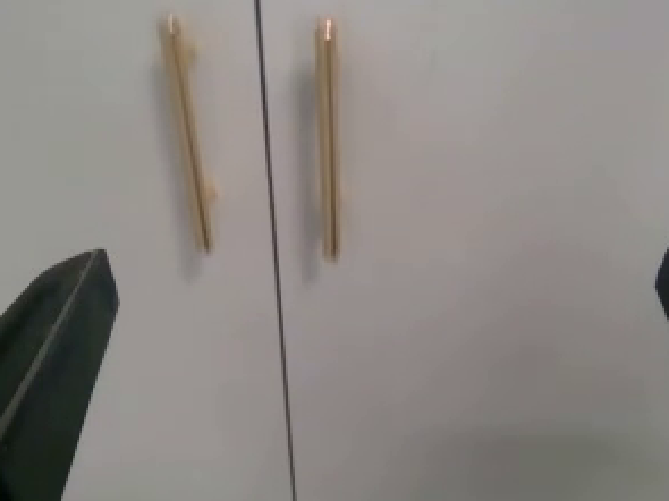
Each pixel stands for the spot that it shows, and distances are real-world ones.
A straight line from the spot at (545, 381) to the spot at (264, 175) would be 27.3 cm long.
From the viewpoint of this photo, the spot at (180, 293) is 53.7 cm away.
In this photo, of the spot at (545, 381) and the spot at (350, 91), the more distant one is the spot at (545, 381).
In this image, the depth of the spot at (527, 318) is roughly 52.1 cm.
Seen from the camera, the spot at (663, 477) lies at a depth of 62.7 cm.
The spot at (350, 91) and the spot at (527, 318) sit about 21.2 cm from each other.
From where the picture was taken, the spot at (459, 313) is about 52.6 cm away.
